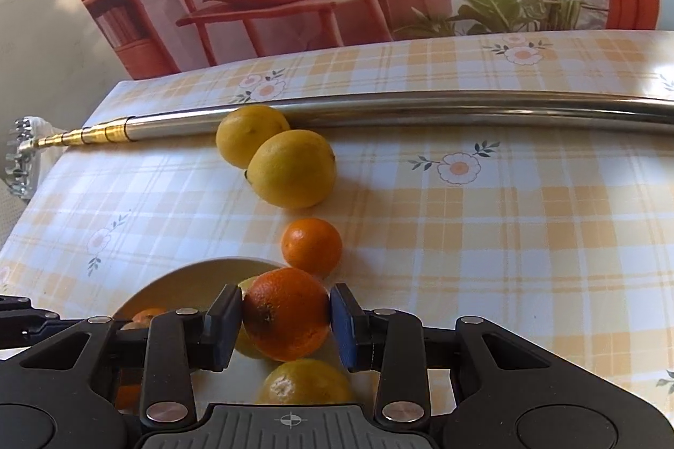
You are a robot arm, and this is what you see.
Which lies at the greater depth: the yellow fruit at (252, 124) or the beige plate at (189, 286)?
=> the yellow fruit
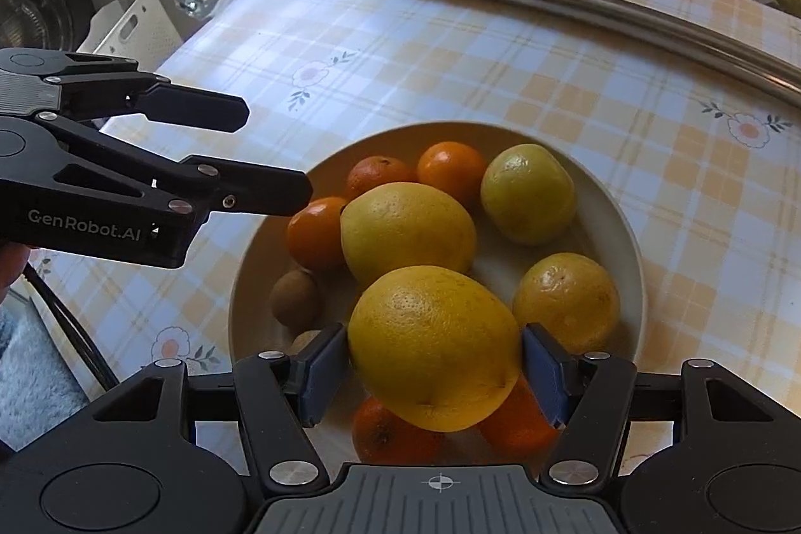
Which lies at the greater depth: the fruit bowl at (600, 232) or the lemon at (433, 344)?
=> the fruit bowl
